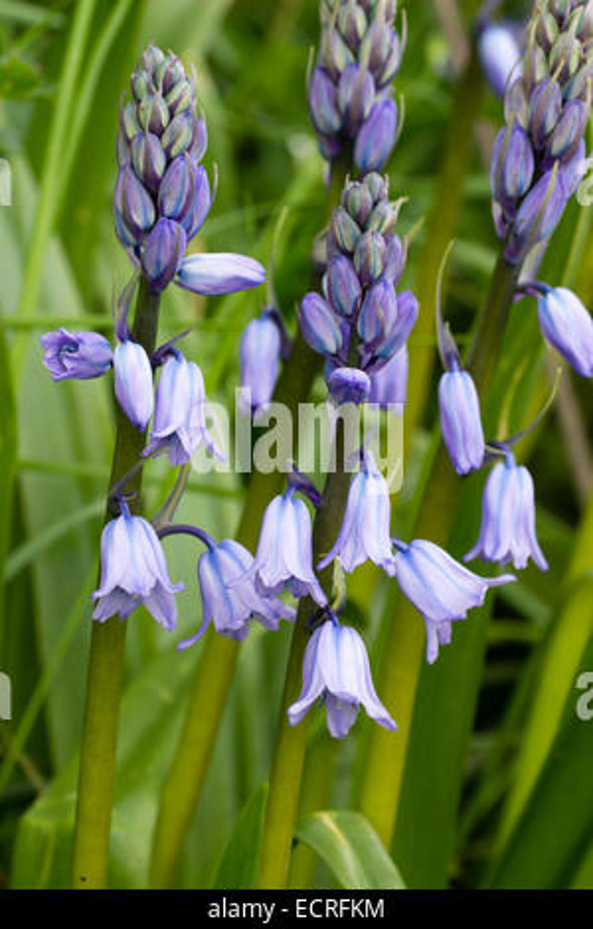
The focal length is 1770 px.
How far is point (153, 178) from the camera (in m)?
0.274
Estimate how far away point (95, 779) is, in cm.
30.8
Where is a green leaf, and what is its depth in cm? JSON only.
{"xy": [350, 850], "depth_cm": 32.9}
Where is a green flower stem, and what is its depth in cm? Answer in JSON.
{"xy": [222, 649], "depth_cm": 35.3}
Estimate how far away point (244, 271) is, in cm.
27.9
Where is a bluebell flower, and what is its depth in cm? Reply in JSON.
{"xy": [364, 522], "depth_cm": 27.7}
